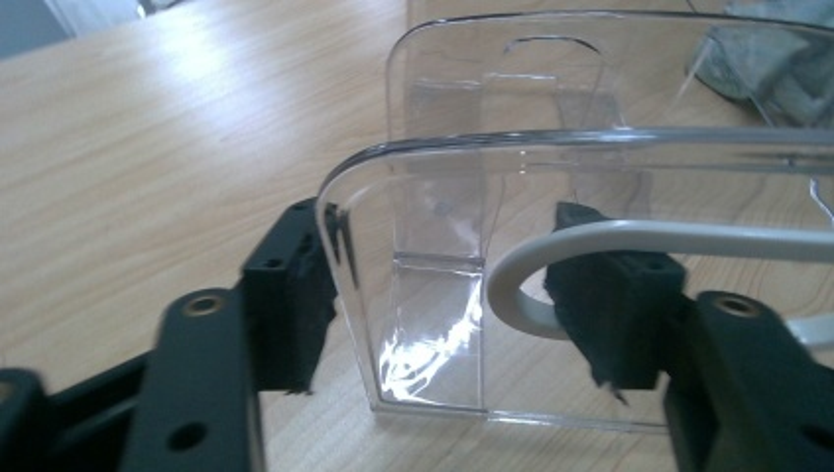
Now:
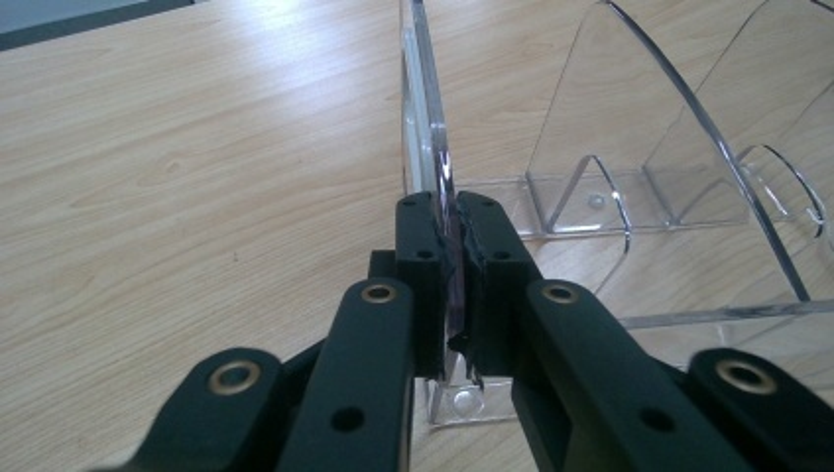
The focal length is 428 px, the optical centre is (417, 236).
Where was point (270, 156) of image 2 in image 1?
[71, 226]
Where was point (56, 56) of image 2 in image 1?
out of view
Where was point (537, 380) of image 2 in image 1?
on the gripper
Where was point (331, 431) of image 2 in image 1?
on the gripper
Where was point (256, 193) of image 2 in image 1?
[46, 275]
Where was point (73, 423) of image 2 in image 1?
out of view
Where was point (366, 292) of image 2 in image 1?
on the gripper
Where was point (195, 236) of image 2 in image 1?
out of view
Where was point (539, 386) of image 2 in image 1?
on the gripper
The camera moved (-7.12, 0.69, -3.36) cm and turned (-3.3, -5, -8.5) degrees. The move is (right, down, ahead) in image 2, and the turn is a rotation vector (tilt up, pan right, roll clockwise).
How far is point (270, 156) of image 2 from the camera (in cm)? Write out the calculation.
Same point in image 1: (71, 226)
Lens distortion: small
Corrected for the turn = (71, 226) rotated by (3.3, 5, 8.5) degrees = (133, 157)
Shift in x = 133 - 270 = -137 px
Pixels from centre = 133 - 417 = -284 px
Depth = (focal length * move right - pixels from centre * move ahead) / shift = (428 * (-7.12) - (-284) * (-3.36)) / (-137) = (-3047.36 - 954.24) / (-137) = -4001.6 / (-137) = 29.2 cm
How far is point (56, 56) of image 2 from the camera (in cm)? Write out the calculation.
Same point in image 1: out of view, so can't triangulate
Estimated depth ≈ 35.1 cm
